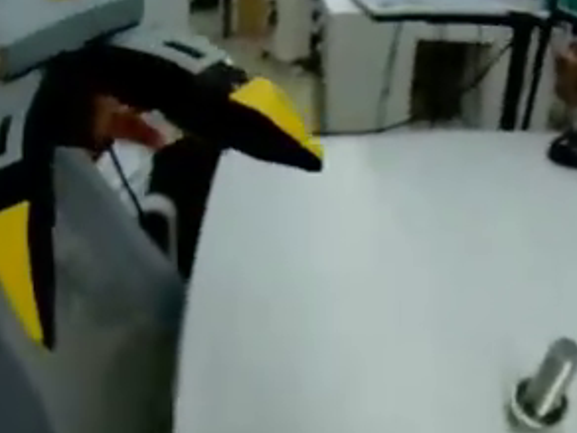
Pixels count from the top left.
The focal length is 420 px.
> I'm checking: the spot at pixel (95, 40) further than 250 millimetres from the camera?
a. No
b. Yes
a
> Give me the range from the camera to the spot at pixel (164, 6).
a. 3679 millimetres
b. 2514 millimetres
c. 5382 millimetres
a
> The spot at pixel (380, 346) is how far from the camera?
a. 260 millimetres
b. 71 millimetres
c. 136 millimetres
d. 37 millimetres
a
